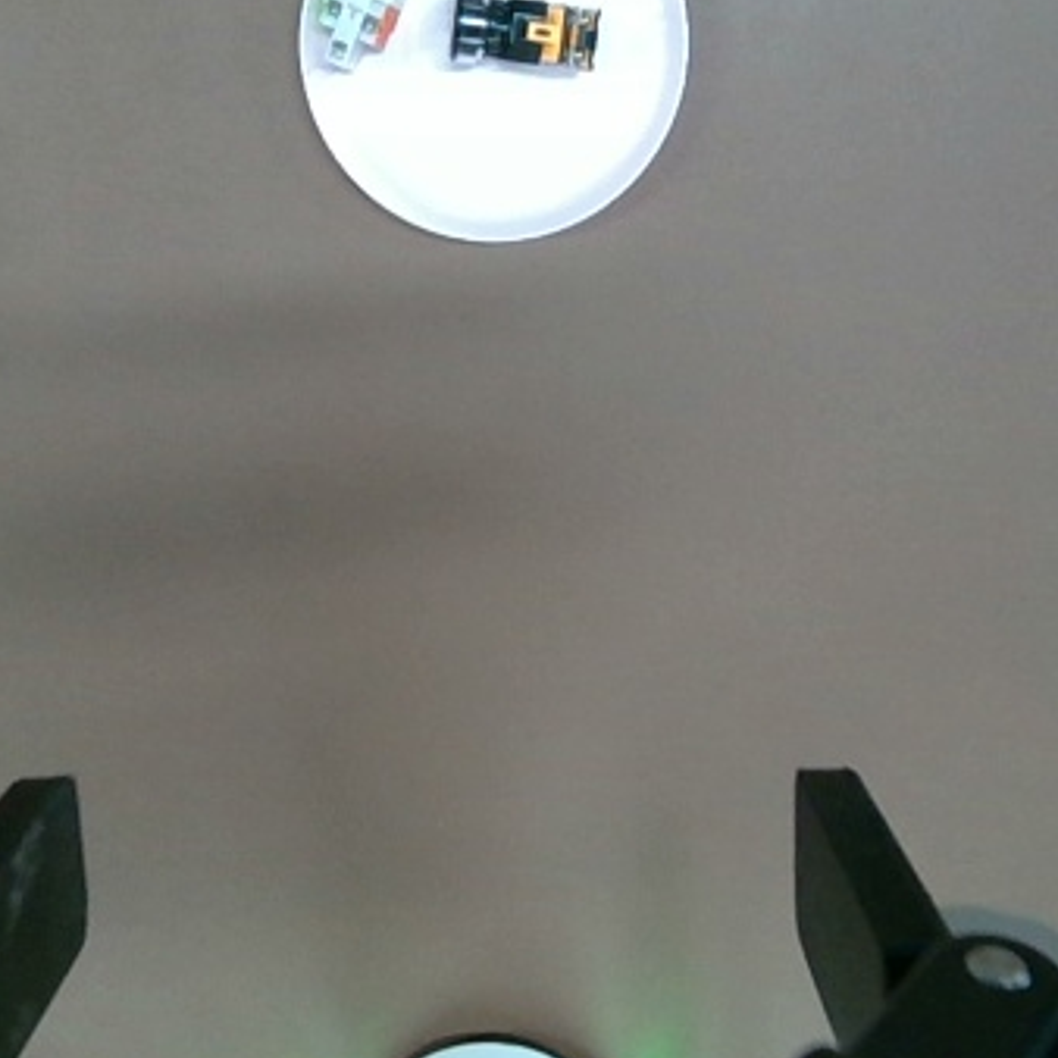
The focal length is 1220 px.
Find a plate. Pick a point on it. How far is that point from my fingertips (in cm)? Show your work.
Where the fingertips would meet: pixel (438, 796), depth: about 16.4 cm
Plate: pixel (493, 148), depth: about 59.9 cm
Forward = object depth - fingertip depth = 59.9 - 16.4 = 43.5 cm
Right of the fingertips: about -0.1 cm
Down from the fingertips: about -16.2 cm
Total distance = sqrt(forward^2 + right^2 + down^2) = sqrt(43.5^2 + (-0.1)^2 + (-16.2)^2) = 46.4 cm
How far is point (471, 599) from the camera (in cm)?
65.1
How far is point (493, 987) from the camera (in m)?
0.70
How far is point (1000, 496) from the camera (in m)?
0.63
